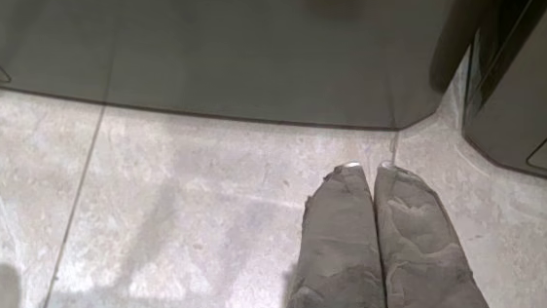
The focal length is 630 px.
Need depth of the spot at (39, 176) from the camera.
0.719 m
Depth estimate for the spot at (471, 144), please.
0.719 m
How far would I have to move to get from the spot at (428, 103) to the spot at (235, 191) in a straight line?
0.231 m
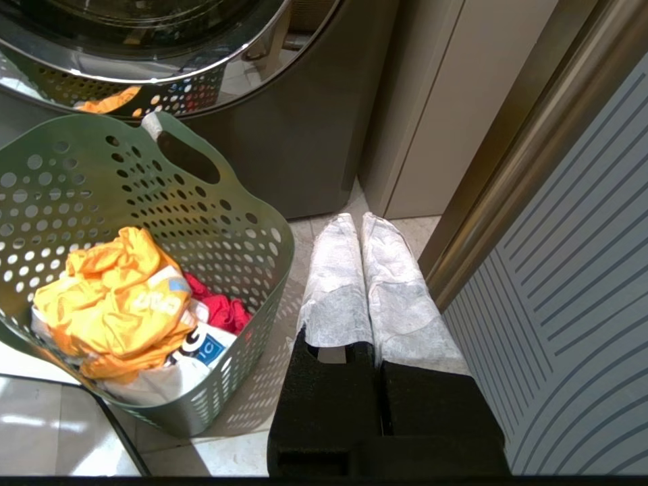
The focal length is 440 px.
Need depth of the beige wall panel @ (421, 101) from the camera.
0.677 m
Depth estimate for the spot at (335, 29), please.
0.565 m
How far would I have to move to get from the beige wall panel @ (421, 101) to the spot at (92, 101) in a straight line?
0.465 m
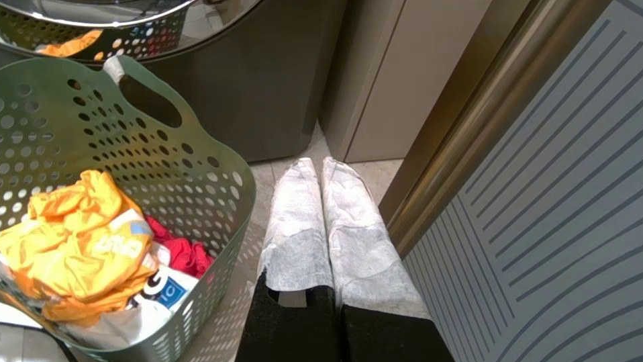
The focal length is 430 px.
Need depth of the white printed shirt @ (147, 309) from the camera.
0.612 m
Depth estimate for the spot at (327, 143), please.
0.957 m
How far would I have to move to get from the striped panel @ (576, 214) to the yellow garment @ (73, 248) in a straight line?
0.618 m
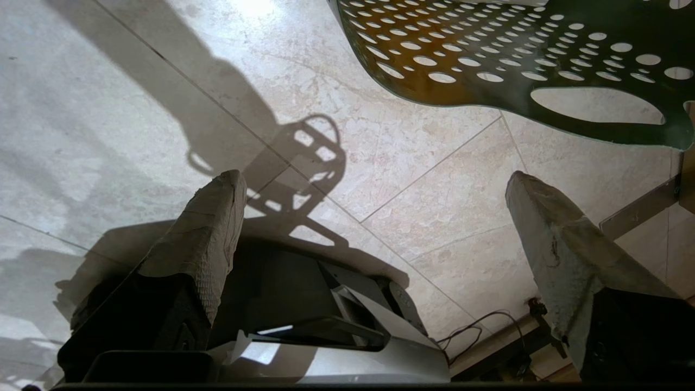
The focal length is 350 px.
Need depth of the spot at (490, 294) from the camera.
1.165 m
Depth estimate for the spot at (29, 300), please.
0.640 m
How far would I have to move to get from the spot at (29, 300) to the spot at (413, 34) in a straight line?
0.790 m
